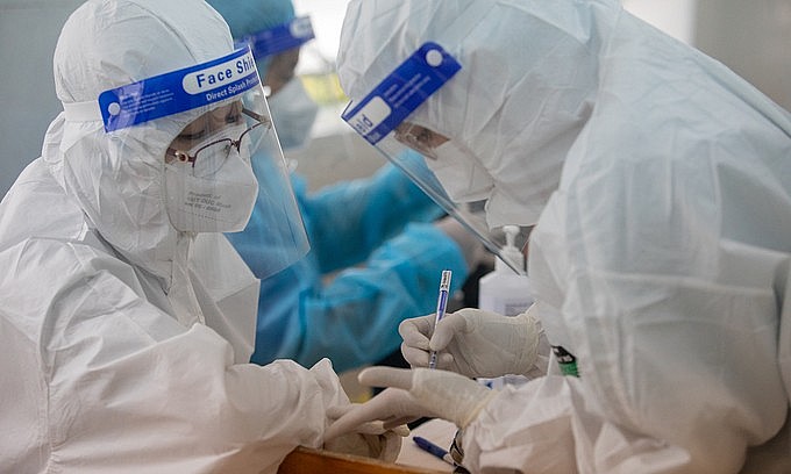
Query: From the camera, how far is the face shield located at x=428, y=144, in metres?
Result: 1.517 metres
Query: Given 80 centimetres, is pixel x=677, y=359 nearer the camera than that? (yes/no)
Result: no
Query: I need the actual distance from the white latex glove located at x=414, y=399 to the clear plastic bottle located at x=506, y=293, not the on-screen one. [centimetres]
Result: 43.2 centimetres
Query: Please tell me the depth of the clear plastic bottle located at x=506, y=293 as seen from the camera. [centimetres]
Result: 182.7 centimetres
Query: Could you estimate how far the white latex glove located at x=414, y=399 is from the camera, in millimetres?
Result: 1421 millimetres
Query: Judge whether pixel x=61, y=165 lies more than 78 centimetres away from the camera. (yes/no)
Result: yes
